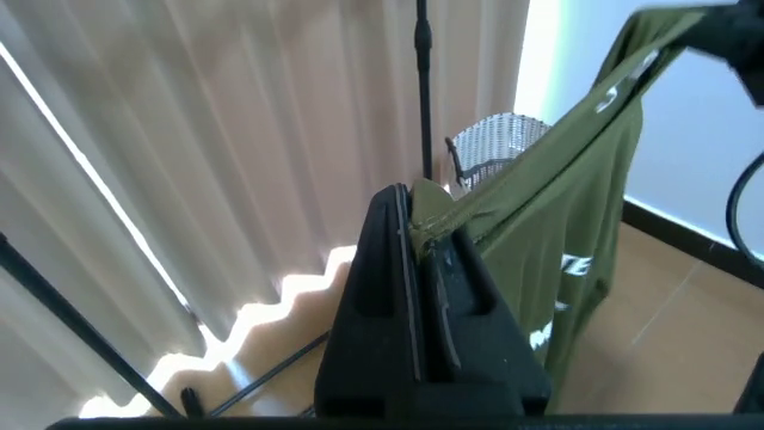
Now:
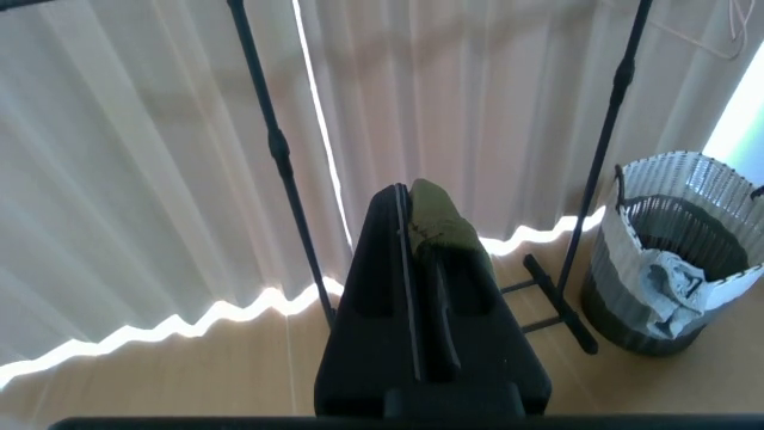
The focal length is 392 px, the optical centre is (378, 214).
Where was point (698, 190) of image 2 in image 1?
[520, 147]
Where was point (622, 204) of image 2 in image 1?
[461, 176]
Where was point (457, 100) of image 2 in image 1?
[262, 103]
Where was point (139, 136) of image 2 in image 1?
out of view
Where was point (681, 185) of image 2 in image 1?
[506, 147]
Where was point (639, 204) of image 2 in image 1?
[477, 173]
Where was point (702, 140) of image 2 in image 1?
[510, 98]
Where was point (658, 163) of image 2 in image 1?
[481, 129]
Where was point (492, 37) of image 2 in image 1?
[280, 24]
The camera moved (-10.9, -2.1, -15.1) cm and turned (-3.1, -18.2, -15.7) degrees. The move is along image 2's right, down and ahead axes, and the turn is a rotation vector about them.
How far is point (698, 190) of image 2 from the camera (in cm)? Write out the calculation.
Same point in image 1: (520, 147)
Lens distortion: small
Corrected for the turn = (520, 147) rotated by (3.1, 18.2, 15.7) degrees = (707, 178)
Shift in y = 178 - 190 = -12 px
Pixels from centre = 178 - 214 = -36 px
Depth = (focal length × move down - pixels from centre × move ahead) / shift = (392 × (-2.1) - (-36) × (-15.1)) / (-12) = (-823.2 - 543.6) / (-12) = -1366.8 / (-12) = 113.9 cm
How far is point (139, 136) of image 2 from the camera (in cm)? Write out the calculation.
Same point in image 1: out of view, so can't triangulate
Depth by eye ≈ 93.1 cm
